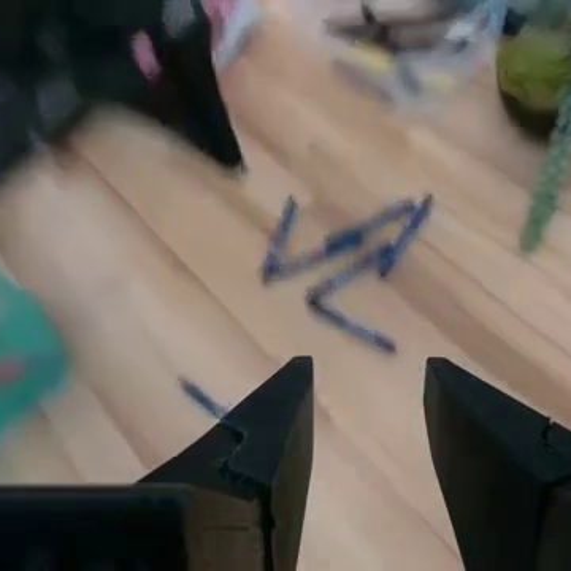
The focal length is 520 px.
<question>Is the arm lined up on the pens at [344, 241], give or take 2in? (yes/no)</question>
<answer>no</answer>
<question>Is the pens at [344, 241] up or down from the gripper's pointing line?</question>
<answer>down</answer>
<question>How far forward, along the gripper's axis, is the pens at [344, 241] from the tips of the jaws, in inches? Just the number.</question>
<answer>13.8</answer>
